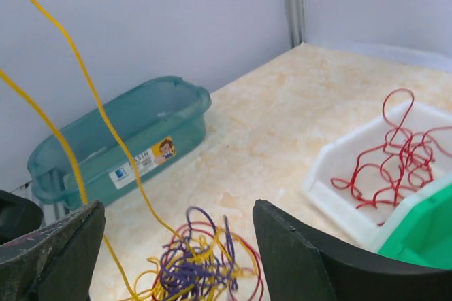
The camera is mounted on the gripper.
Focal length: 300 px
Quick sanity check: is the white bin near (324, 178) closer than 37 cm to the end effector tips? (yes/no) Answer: yes
